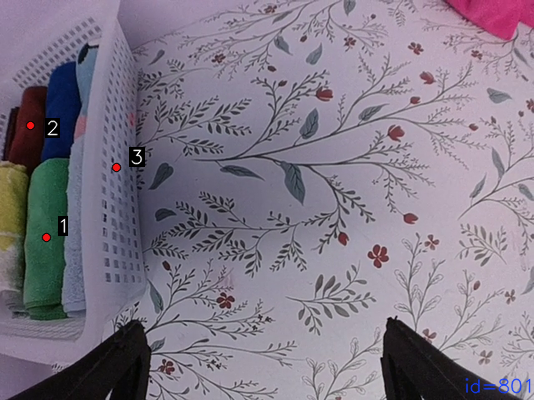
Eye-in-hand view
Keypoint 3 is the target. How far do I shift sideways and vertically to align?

0.124m left, 0.016m up

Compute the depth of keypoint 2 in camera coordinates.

0.267m

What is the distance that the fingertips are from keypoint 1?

0.227m

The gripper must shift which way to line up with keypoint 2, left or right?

left

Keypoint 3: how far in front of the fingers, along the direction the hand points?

0.143m

